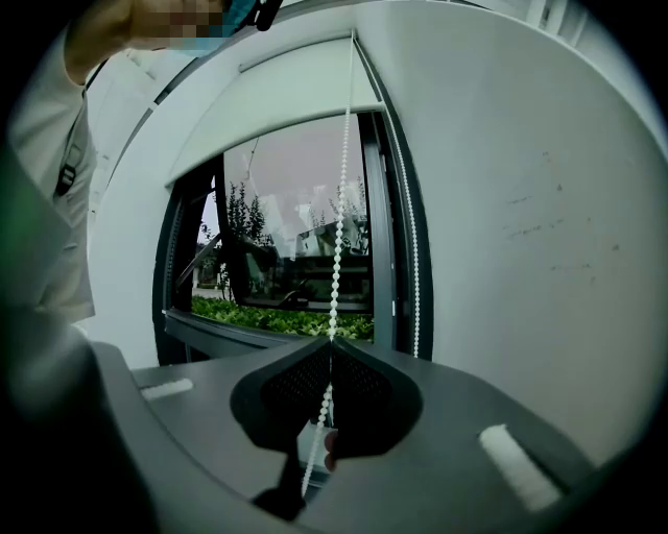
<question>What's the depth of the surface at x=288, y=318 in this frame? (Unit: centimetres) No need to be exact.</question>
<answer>approximately 76 cm</answer>
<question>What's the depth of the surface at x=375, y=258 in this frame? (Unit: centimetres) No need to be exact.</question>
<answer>approximately 25 cm</answer>
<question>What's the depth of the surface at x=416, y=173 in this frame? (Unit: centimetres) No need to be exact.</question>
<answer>approximately 22 cm</answer>
